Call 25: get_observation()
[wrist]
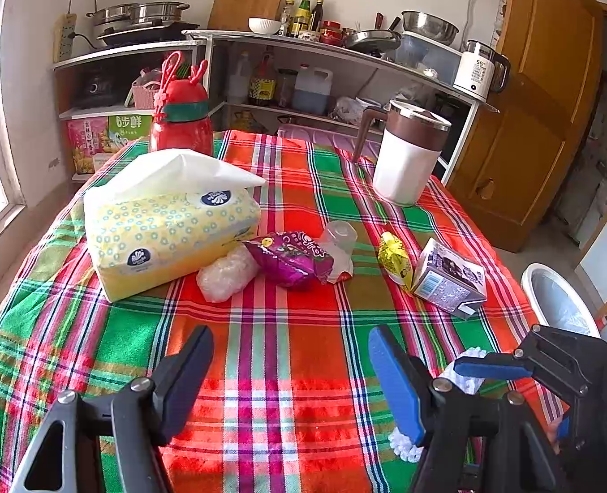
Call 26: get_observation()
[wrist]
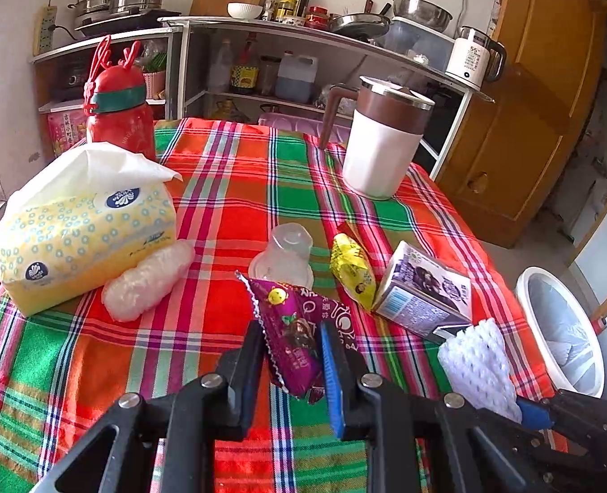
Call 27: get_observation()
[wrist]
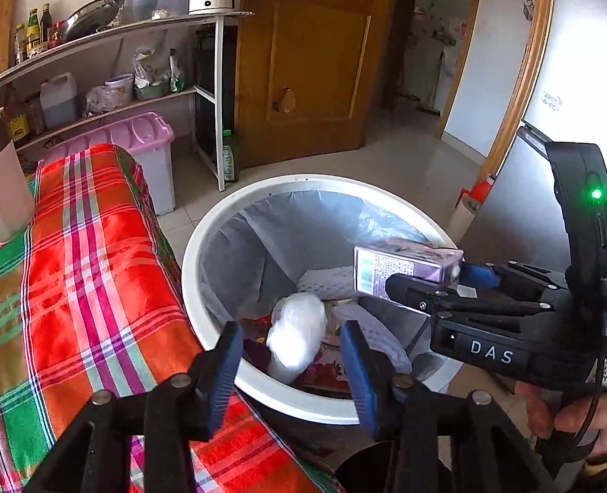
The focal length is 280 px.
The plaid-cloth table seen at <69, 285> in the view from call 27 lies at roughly 15cm from the camera.
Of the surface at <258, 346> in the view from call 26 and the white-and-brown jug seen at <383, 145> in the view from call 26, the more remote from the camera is the white-and-brown jug seen at <383, 145> in the view from call 26.
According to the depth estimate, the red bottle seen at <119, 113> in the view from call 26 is 20cm from the camera.
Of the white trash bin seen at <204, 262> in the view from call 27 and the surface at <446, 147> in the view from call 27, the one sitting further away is the surface at <446, 147> in the view from call 27.
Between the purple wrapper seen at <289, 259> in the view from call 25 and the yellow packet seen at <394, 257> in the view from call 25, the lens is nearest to the purple wrapper.
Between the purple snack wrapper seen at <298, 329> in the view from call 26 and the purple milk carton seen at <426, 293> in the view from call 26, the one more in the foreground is the purple snack wrapper.
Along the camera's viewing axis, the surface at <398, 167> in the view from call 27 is 152cm out.
